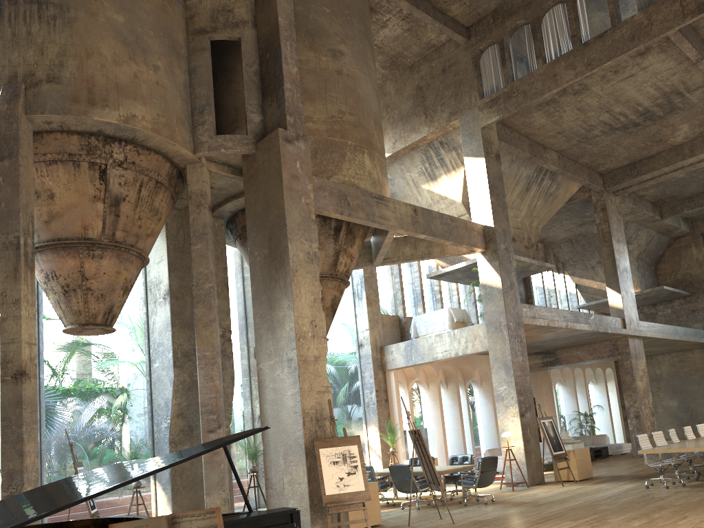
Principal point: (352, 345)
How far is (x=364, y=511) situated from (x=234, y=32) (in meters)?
8.16

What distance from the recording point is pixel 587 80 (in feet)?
47.4

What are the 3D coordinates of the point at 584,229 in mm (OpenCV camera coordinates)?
(9353, -4679, 24282)

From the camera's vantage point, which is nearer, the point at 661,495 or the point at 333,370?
the point at 661,495

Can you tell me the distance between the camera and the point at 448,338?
16.1 m

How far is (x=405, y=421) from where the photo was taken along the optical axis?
55.0 metres

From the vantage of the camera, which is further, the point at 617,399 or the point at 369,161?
the point at 617,399

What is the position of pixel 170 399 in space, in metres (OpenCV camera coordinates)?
(-3.48, 1.03, 11.55)

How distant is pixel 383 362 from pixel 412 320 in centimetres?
151

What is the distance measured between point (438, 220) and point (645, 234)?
51.3 ft

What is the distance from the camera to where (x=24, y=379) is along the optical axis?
7737 millimetres

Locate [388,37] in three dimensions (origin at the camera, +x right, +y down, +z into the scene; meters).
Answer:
(0.93, -7.95, 15.58)

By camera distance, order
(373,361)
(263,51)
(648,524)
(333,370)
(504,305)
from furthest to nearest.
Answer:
(333,370)
(373,361)
(504,305)
(263,51)
(648,524)

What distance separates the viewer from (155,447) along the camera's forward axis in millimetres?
11955

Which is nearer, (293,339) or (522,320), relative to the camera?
(293,339)

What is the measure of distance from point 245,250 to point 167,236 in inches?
68.2

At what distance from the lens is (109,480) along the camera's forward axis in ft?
7.36

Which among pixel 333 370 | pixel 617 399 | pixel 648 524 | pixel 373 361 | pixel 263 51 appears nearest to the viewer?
pixel 648 524

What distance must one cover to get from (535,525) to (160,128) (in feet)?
26.9

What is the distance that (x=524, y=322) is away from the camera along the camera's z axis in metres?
14.9

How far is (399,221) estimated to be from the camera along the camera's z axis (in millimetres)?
12667

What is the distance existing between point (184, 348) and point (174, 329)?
419mm

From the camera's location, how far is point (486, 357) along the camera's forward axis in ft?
68.9
